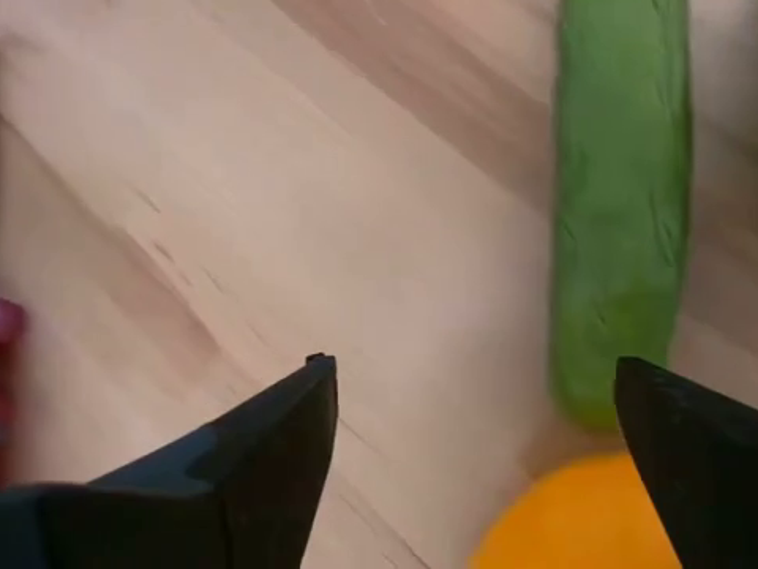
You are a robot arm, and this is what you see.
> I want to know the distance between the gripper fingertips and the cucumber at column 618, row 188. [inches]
2.3 in
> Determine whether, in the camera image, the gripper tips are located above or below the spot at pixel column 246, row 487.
above
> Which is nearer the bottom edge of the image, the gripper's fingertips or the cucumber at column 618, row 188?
the gripper's fingertips
